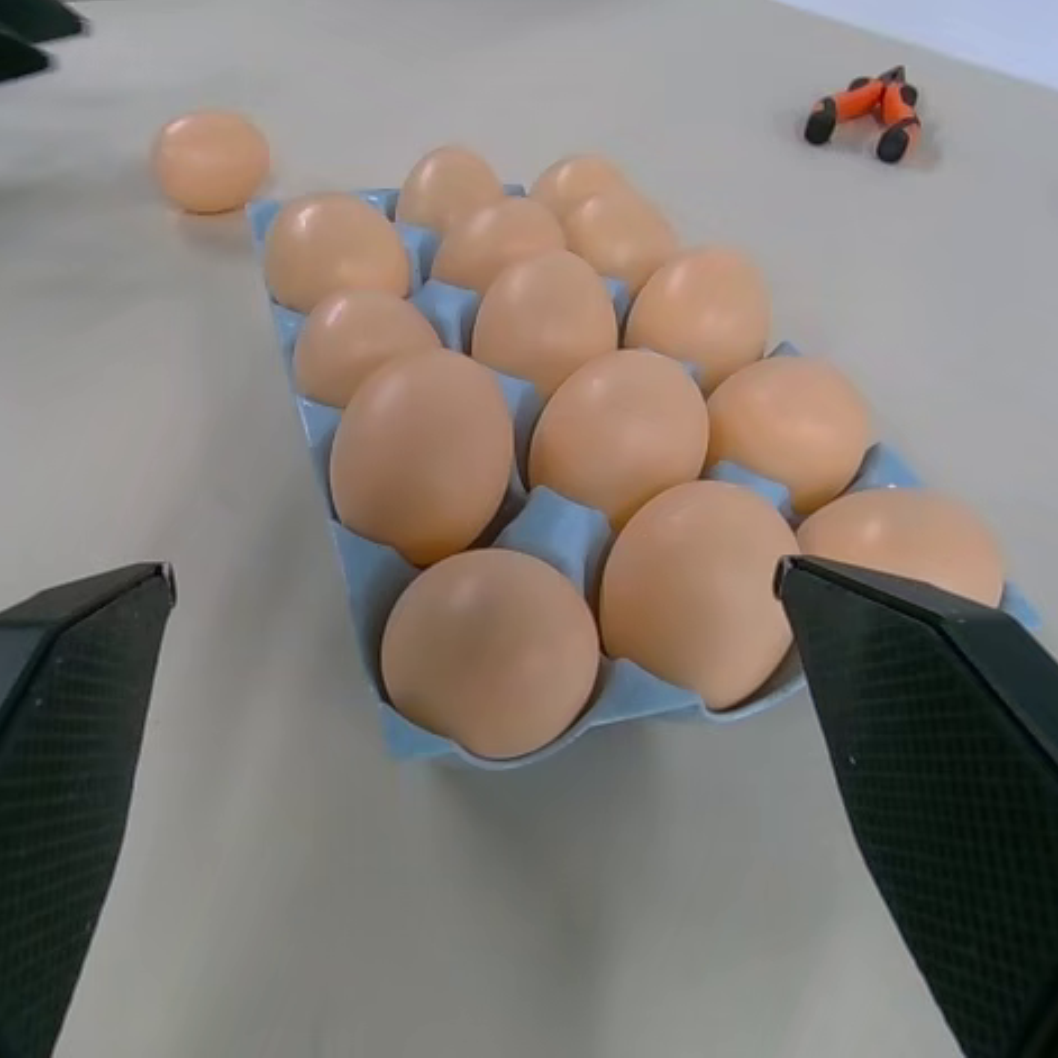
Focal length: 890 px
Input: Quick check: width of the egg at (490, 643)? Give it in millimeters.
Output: About 40 millimetres across.
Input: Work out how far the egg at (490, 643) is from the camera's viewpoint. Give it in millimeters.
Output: Maybe 160 millimetres.
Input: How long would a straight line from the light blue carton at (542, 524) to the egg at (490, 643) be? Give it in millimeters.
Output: roughly 41 millimetres
